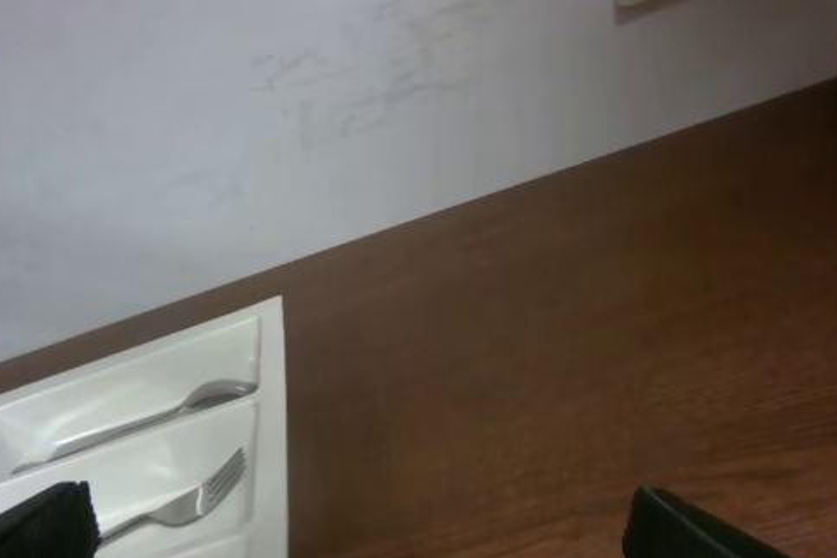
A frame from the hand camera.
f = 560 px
Would the hand remain short of the fork seen at (189, 507) following a 30 centimeters forward move along its axis? Format: JSON
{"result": false}
For alignment with the fork seen at (189, 507), is a rightward move of the end effector required? Format: JSON
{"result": false}
